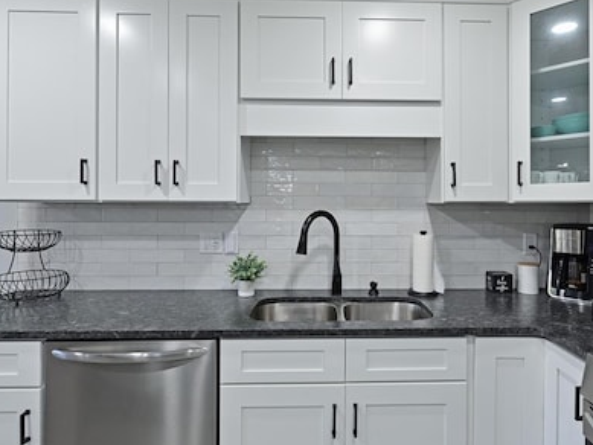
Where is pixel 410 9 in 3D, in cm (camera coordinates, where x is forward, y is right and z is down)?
(218, 52, -96)

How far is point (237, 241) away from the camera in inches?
102

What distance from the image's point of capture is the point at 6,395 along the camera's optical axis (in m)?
1.87

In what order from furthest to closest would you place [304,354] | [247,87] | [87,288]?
[87,288] > [247,87] > [304,354]

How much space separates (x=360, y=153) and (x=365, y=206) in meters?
0.27

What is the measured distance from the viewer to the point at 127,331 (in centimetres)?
184

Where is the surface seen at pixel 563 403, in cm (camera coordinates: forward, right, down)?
(164, 91, 61)

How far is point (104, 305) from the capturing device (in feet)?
7.47

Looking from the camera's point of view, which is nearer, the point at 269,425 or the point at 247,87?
the point at 269,425

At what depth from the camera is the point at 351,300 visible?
2370mm

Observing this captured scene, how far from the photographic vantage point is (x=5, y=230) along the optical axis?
9.02ft

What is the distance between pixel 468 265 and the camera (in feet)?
8.29

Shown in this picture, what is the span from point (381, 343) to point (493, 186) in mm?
925

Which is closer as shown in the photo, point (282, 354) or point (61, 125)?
point (282, 354)

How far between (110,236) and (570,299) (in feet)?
7.35

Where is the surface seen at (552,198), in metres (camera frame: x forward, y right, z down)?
(2.04, 1.10, -0.10)

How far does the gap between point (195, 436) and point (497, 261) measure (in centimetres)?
164

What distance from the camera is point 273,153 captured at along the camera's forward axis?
2.55m

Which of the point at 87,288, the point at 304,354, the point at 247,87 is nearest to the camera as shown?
the point at 304,354

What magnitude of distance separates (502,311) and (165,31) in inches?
74.0

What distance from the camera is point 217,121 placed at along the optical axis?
7.37 feet

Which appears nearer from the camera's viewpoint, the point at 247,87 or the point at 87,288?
the point at 247,87

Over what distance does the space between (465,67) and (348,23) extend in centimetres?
57
